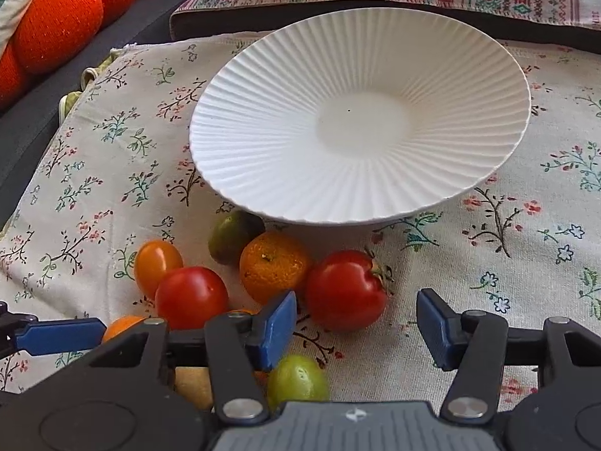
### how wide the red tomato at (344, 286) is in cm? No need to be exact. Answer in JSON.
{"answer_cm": 4}

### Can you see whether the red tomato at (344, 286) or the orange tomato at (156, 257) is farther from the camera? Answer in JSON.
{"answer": "orange tomato"}

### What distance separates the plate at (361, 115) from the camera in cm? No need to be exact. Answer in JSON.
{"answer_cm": 26}

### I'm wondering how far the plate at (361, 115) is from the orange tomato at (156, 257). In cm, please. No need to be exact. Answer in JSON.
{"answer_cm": 16}

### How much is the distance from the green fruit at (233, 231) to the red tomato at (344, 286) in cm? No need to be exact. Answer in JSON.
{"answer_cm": 7}

